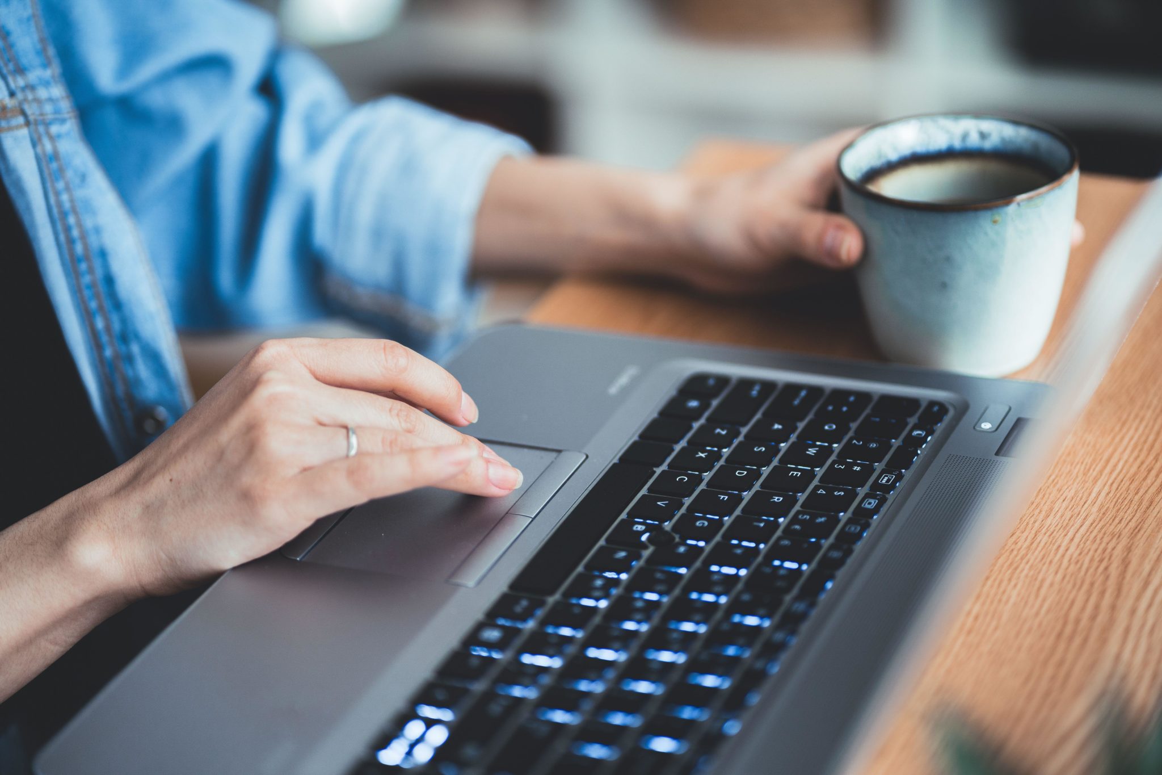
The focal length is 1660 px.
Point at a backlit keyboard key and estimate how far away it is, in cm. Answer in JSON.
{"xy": [742, 402], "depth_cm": 55.9}
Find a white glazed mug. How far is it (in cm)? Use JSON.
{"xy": [961, 246], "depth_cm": 53.8}
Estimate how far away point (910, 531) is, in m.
0.491
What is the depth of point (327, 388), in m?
0.540
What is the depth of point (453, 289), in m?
0.729
